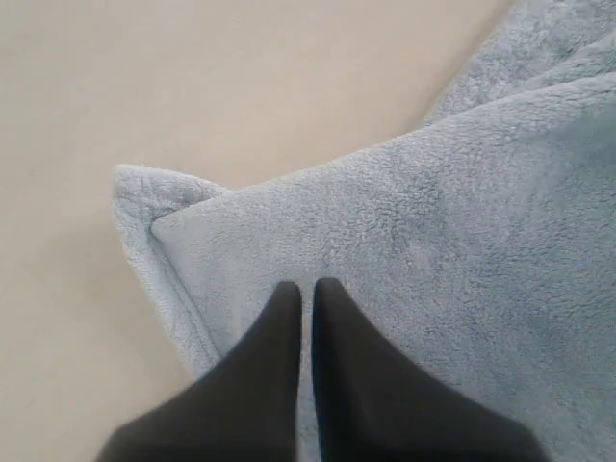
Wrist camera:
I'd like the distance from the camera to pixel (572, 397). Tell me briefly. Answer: Pixel (572, 397) is at a depth of 20.8 cm.
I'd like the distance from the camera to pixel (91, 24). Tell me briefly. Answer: Pixel (91, 24) is at a depth of 34.4 cm.
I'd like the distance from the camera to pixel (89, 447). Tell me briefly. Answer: Pixel (89, 447) is at a depth of 28.7 cm.
